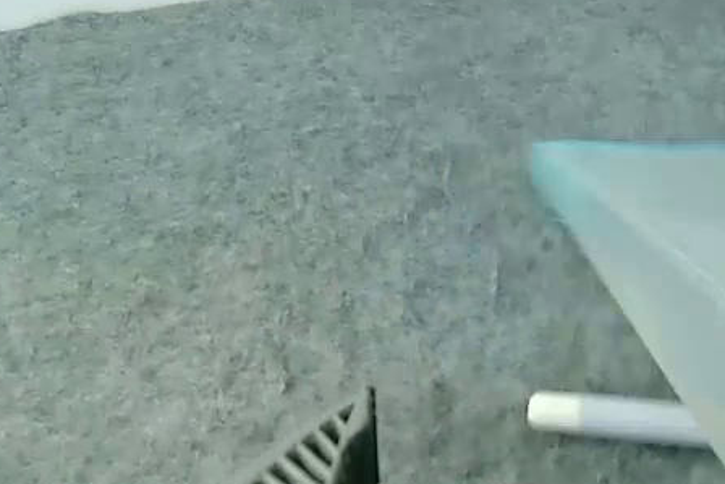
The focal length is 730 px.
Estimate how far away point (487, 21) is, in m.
0.323
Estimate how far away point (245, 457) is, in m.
0.221
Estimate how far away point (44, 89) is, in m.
0.313
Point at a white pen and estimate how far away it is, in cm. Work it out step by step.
Position in the image: (610, 418)
Opposite edges: (617, 439), (621, 397)
Apparent span = √((621 − 617)² + (439 − 397)²) = 42 px
Real span ≈ 1.2 cm
Depth = focal length × real span / apparent span = 730 × 1.2 / 42 = 20.9 cm
